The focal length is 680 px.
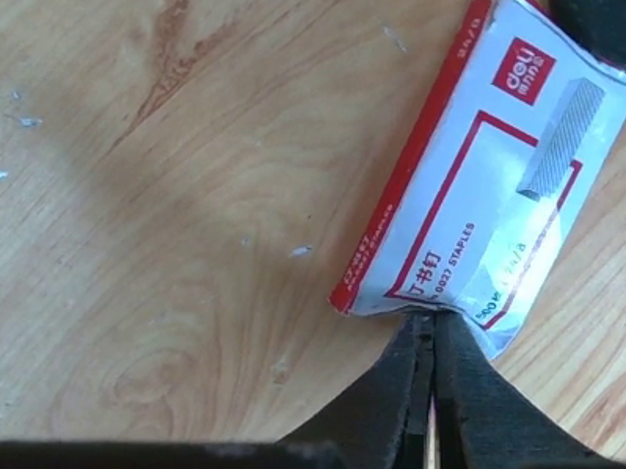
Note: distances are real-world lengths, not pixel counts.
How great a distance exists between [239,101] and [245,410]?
65 millimetres

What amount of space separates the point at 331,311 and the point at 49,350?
2.10 inches

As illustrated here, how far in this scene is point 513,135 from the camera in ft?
0.421

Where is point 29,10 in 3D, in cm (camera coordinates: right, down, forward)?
(-4.4, -3.6, 11.8)

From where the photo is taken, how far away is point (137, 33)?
0.122 metres

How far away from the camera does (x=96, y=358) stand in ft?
0.454

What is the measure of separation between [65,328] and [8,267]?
0.015 meters

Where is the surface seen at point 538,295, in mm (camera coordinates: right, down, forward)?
(54, 15, 156)

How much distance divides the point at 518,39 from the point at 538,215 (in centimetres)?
3.6

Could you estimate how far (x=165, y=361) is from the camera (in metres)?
0.141

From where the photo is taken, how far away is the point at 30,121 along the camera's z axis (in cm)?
12.3

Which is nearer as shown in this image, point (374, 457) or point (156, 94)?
point (374, 457)

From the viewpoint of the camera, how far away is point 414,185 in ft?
0.427

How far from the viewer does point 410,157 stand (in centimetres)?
13.2

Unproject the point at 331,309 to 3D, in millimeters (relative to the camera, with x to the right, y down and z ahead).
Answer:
(5, 16, 145)

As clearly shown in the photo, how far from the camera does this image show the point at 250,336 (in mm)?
144

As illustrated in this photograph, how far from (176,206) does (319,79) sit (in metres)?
0.036

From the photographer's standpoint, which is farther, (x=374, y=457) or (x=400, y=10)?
(x=400, y=10)

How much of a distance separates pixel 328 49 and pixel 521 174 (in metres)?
0.045

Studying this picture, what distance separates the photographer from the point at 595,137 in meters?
0.132
